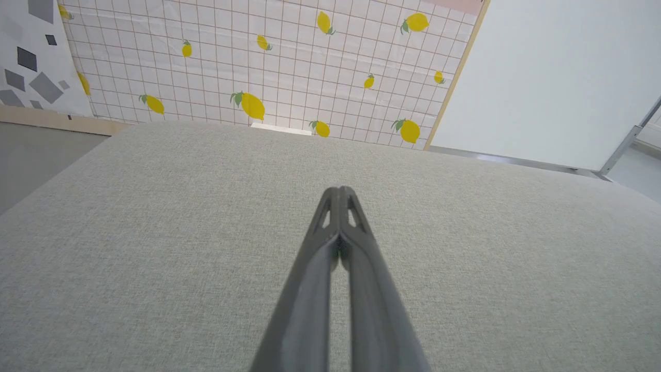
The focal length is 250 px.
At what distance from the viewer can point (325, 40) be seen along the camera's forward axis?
764 millimetres

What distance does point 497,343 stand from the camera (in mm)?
190

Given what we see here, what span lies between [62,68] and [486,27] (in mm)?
1499

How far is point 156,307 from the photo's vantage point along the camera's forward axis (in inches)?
6.76

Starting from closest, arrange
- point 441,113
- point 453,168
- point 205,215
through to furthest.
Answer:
point 205,215
point 453,168
point 441,113

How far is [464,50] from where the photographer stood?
31.38 inches

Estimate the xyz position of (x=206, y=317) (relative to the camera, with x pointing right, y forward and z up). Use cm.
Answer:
(-8.5, 17.3, -9.1)

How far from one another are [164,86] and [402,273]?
3.174ft

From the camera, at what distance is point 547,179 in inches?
18.10

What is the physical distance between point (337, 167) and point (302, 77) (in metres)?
0.598

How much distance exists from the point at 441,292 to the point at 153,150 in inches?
14.62

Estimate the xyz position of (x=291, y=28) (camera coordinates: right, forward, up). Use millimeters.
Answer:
(-120, 740, 480)

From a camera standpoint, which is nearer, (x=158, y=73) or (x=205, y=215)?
(x=205, y=215)

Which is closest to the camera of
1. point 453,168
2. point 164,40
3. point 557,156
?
point 453,168

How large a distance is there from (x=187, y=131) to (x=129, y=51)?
66.2 centimetres

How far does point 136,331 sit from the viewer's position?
0.158 m

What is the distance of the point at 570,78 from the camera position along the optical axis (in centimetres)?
102.7

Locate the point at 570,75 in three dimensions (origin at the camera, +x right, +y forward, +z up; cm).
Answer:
(103.4, 102.0, 47.4)

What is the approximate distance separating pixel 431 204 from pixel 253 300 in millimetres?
230

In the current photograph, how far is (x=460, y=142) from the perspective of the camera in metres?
1.195

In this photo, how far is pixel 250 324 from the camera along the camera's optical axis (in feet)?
0.571

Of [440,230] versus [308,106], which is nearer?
[440,230]

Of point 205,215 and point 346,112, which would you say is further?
point 346,112
